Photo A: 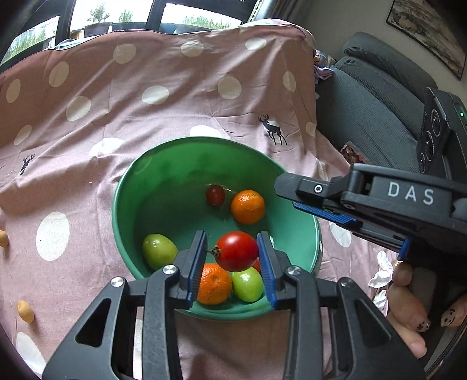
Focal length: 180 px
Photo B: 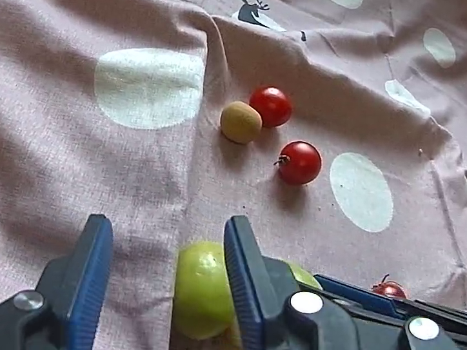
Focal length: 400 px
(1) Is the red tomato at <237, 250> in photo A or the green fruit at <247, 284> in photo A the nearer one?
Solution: red tomato
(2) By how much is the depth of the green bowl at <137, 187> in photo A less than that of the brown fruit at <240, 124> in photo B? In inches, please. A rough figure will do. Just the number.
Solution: 3
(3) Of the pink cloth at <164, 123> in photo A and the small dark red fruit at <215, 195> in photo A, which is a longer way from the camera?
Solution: pink cloth
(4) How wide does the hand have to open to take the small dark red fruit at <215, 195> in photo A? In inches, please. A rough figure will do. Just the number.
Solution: 1
